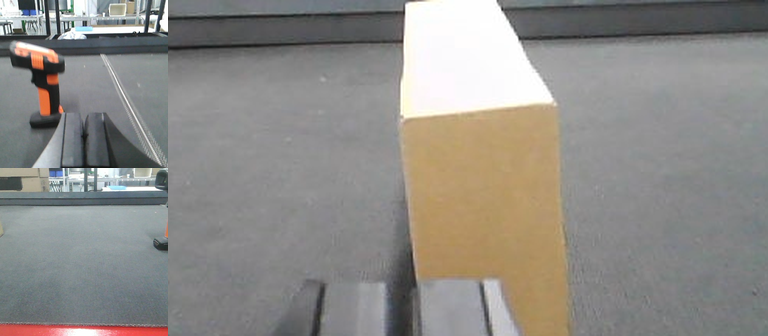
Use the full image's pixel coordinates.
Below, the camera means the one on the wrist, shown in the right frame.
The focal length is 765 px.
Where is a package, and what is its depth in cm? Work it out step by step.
Location: (482, 165)
Opposite edges: (409, 205), (561, 196)
Apparent size = sqrt((561 - 409)^2 + (205 - 196)^2) = 152 px
True size ≈ 4.9 cm
Depth = focal length * true size / apparent size = 765 * 4.9 / 152 = 24.7 cm
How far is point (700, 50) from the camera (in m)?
0.88
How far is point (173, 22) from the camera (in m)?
1.00
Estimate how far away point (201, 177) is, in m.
0.62
